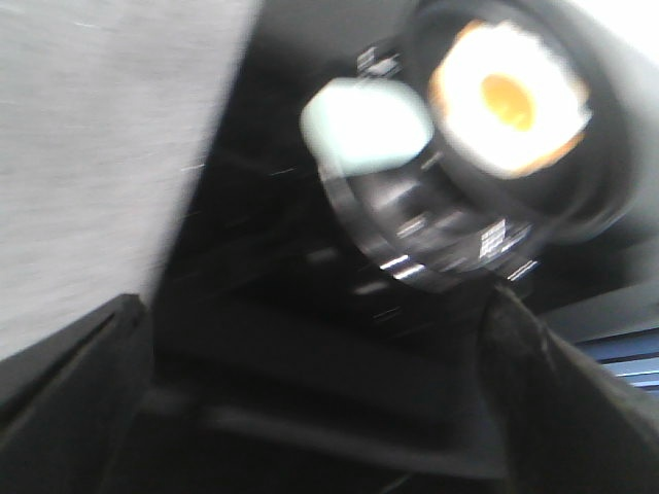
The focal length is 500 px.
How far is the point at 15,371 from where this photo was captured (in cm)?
6.9

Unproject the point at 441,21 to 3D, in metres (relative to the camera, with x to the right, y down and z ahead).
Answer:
(0.063, -0.116, 0.289)

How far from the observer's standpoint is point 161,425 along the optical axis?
21.6 cm

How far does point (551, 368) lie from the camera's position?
3.15 inches

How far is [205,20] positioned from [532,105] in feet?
0.67

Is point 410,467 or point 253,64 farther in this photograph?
point 253,64

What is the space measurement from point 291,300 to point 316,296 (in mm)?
15

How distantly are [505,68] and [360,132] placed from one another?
0.17 meters

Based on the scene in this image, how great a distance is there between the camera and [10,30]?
0.25 metres

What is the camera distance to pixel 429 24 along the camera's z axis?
27.8 centimetres

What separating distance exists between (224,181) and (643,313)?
1.106ft

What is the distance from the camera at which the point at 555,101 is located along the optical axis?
313 mm

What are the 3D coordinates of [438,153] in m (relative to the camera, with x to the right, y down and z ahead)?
(0.050, -0.032, 0.233)

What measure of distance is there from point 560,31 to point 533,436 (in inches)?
12.00

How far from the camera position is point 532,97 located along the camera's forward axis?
303 mm

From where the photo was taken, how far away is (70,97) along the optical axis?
0.25 metres

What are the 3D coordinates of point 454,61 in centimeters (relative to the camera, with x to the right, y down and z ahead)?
(7.0, -9.2, 28.7)

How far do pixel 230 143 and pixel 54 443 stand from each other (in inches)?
8.97

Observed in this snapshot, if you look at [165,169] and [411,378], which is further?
[411,378]

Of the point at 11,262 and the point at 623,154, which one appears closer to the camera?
the point at 11,262

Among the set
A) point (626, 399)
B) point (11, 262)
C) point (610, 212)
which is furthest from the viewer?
point (610, 212)

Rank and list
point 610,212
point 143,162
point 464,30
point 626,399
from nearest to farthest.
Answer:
point 626,399
point 143,162
point 610,212
point 464,30

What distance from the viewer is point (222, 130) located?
0.28m
